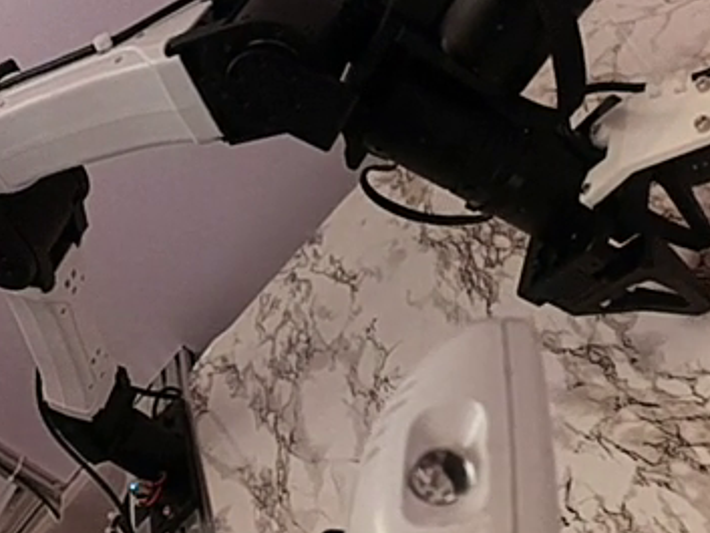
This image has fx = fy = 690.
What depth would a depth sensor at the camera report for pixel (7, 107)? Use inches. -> Approximately 13.6 inches.
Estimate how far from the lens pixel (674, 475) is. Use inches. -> 11.8 inches or so.
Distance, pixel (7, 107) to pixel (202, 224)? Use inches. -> About 19.9 inches, straight-line.
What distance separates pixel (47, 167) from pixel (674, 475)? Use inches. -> Roughly 14.6 inches.
